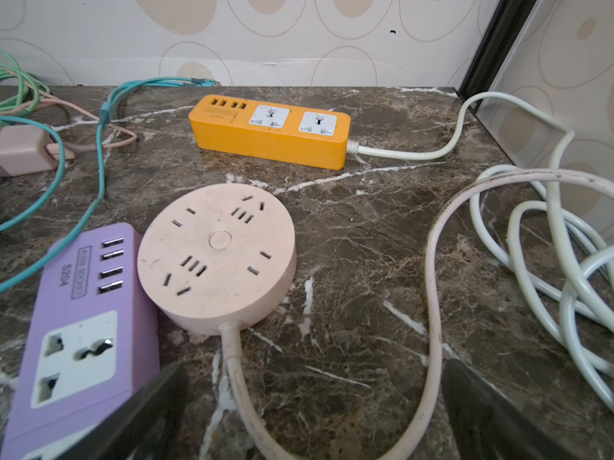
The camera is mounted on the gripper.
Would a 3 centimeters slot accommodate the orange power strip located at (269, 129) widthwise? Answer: No.
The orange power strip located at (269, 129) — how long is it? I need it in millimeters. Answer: 156
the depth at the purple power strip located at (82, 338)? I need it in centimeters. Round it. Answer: 13
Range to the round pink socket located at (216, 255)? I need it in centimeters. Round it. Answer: 17
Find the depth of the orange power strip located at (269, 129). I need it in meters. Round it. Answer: 0.25
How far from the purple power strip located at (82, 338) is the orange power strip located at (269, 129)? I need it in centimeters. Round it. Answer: 20
